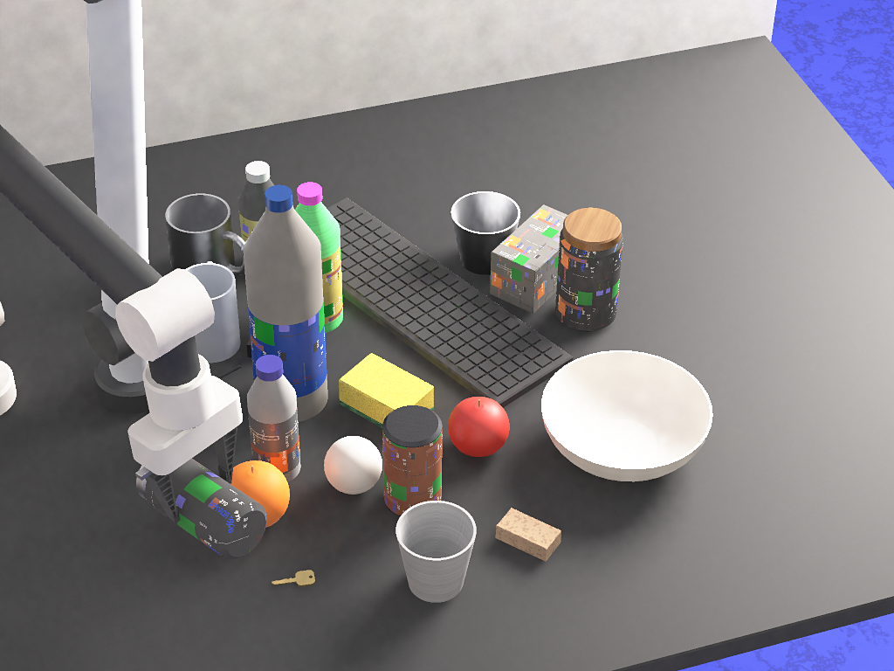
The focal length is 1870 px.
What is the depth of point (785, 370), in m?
2.32
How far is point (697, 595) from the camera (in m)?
2.05
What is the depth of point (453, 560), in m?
1.98
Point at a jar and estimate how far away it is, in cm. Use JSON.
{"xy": [212, 510], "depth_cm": 190.7}
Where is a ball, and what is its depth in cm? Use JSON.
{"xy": [353, 465], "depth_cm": 211.2}
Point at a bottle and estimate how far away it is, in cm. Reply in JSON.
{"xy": [287, 299], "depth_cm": 211.6}
